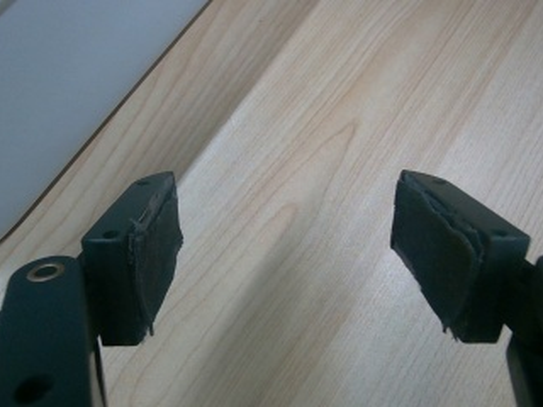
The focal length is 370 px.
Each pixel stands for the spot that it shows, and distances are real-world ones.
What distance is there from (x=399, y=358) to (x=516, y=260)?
0.09 m

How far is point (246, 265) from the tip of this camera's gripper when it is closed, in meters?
0.05

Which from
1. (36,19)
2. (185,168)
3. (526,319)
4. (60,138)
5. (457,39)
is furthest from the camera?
(457,39)

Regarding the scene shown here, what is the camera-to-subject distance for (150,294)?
7.5 cm

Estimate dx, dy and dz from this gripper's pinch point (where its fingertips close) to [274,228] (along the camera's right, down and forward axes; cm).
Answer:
(-0.6, 0.4, 4.3)

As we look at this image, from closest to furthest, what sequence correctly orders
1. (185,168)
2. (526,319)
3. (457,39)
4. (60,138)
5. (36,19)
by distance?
1. (526,319)
2. (36,19)
3. (60,138)
4. (185,168)
5. (457,39)

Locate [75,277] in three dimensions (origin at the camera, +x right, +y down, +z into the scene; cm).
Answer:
(-3.5, 1.3, 6.5)

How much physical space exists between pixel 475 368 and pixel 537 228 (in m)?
0.07

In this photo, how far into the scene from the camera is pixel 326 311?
0.484 feet

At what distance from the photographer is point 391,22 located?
0.19 meters

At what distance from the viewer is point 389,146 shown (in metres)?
0.17

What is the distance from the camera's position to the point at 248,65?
0.578ft

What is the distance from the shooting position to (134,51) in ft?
0.49

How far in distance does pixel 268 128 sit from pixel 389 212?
0.07 m

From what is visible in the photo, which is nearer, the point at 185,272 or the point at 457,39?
the point at 185,272

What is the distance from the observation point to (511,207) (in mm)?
164

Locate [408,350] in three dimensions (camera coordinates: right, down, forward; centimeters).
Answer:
(5.3, 5.8, 14.5)

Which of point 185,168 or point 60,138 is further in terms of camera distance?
point 185,168

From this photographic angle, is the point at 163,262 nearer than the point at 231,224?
Yes

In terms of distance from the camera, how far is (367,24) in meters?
0.19

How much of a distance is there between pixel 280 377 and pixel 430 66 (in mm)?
157

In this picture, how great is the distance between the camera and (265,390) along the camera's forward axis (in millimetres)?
138

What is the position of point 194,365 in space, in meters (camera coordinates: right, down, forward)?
(-0.030, 0.062, 0.139)

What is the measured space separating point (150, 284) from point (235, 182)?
0.09m

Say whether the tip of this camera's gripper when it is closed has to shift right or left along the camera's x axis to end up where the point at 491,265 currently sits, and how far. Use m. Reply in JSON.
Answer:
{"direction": "right", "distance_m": 0.034}

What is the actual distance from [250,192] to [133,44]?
0.08 meters

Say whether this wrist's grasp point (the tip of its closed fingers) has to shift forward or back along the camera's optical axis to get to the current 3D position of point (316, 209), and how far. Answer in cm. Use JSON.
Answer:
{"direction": "forward", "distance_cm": 4.6}
